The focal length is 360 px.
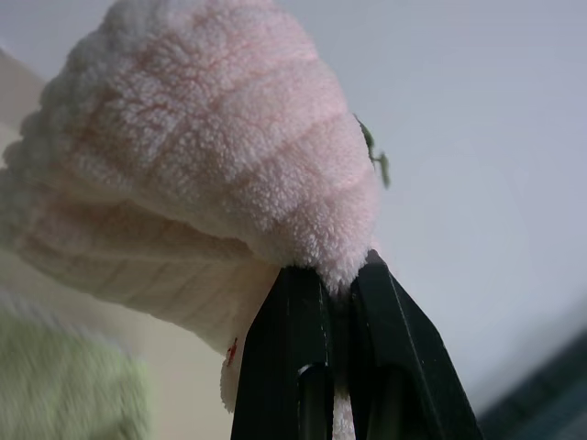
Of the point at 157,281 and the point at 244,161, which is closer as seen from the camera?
the point at 244,161

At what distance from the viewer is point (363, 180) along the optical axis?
7.8cm

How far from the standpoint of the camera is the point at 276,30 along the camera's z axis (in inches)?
3.02

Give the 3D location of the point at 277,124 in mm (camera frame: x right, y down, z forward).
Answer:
(-3, -19, 71)

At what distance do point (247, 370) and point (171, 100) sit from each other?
0.168 ft

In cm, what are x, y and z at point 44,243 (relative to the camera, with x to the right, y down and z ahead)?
(-6.9, 0.6, 10.0)

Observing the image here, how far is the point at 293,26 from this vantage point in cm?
8.1

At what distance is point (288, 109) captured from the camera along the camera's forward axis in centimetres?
7.2

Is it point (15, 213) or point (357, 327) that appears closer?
point (357, 327)

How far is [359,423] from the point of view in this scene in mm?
67

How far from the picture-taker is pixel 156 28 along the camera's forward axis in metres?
0.069

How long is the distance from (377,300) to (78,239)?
0.269 ft

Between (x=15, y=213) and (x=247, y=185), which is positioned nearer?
(x=247, y=185)

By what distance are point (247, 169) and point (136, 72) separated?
2.8 centimetres

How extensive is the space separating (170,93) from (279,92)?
0.021m

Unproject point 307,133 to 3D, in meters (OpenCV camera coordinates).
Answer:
(0.003, -0.018, 0.073)

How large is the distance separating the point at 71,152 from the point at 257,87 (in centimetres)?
4.2

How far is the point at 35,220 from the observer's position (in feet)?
0.316

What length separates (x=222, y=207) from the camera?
0.073 metres

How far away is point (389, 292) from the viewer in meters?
0.069

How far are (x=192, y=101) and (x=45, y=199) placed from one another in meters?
0.055
